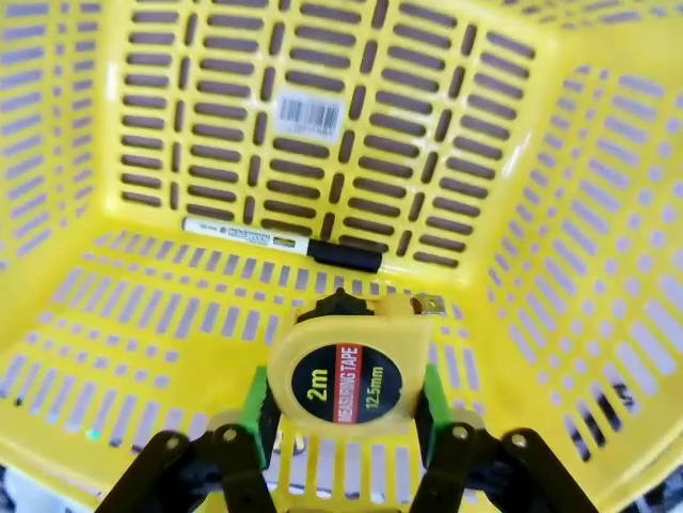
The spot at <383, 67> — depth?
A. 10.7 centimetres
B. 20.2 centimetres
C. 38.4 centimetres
B. 20.2 centimetres
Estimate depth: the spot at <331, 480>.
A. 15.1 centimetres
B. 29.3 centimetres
A. 15.1 centimetres
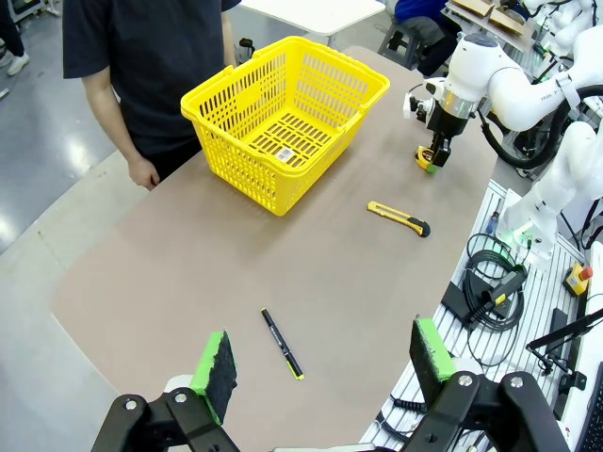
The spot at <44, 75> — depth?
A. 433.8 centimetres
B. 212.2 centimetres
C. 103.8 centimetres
B. 212.2 centimetres
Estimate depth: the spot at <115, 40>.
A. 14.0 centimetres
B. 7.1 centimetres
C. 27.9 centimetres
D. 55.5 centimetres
D. 55.5 centimetres
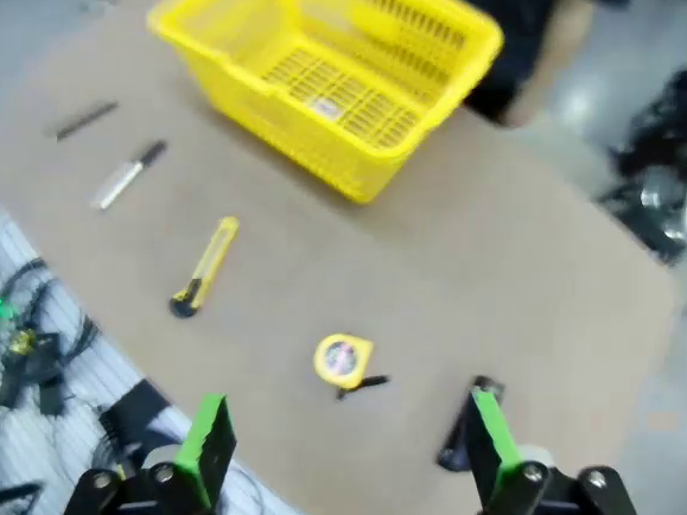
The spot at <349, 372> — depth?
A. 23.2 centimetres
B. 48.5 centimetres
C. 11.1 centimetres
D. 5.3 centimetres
B. 48.5 centimetres
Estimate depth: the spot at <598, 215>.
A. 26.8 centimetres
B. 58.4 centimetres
B. 58.4 centimetres
